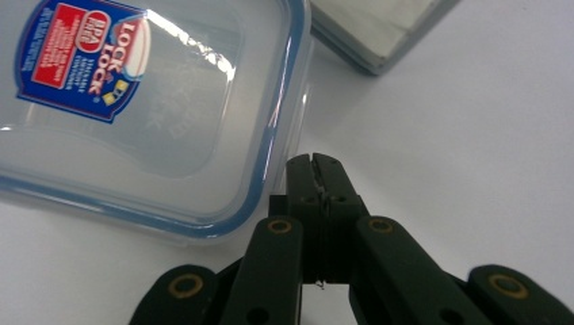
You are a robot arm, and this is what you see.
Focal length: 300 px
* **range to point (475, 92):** 15 centimeters
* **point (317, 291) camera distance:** 14 centimeters
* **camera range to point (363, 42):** 13 centimeters
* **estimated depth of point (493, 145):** 14 centimeters
